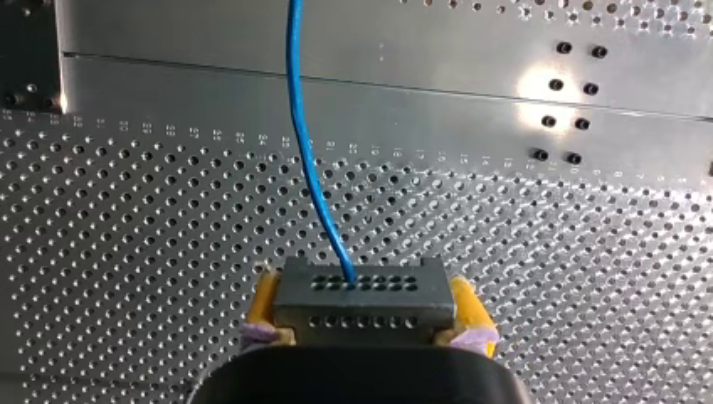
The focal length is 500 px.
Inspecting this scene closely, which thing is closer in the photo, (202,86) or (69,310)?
(202,86)

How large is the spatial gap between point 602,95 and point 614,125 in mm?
29

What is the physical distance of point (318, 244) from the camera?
477mm

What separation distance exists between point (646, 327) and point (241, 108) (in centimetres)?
44.3

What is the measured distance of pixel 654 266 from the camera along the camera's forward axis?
48.9 cm

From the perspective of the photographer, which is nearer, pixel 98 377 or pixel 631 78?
pixel 631 78

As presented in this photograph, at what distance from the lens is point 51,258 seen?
478mm

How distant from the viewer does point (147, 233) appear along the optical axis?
18.58 inches

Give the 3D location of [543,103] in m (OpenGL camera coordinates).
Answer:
(0.160, 0.097, -0.438)

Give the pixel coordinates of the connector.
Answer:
(362, 292)

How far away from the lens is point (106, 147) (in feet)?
1.47

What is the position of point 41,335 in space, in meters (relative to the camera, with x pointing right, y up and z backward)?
(-0.316, -0.119, -0.506)

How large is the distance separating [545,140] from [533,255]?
0.11 m

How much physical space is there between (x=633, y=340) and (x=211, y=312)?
1.385 feet

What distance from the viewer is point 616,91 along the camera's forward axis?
0.43 metres

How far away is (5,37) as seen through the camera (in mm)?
414

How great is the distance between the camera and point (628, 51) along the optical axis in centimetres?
42.5

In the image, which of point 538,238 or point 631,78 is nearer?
point 631,78
